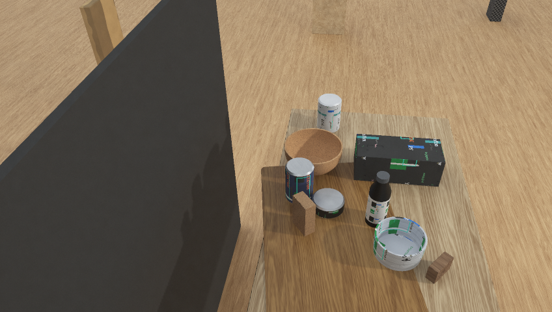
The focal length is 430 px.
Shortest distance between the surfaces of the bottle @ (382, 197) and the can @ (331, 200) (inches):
2.3 in
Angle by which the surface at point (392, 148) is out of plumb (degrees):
90°
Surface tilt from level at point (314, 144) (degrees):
55°
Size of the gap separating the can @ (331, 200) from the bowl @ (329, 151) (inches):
2.1 in
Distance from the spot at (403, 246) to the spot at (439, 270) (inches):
4.5 in
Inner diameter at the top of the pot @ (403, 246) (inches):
4.3 in
